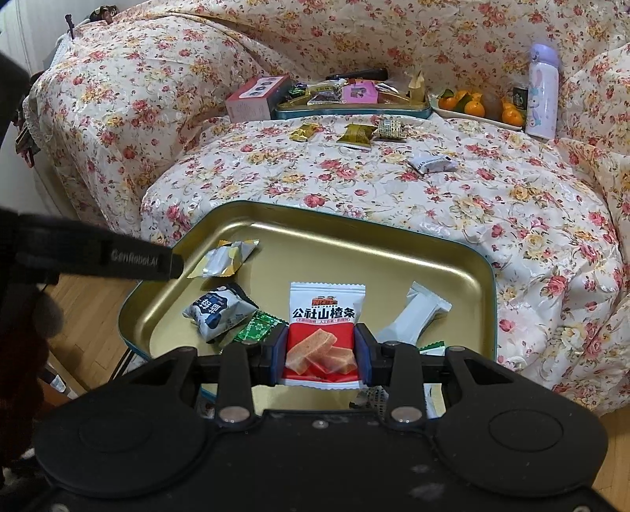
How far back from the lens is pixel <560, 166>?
34.5 centimetres.
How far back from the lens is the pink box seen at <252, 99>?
51.7 centimetres.
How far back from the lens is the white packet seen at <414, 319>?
21.6 centimetres.
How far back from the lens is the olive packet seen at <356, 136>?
41.1 centimetres.
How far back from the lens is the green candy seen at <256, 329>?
22.7 centimetres.
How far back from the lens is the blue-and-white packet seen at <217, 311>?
23.0 centimetres.
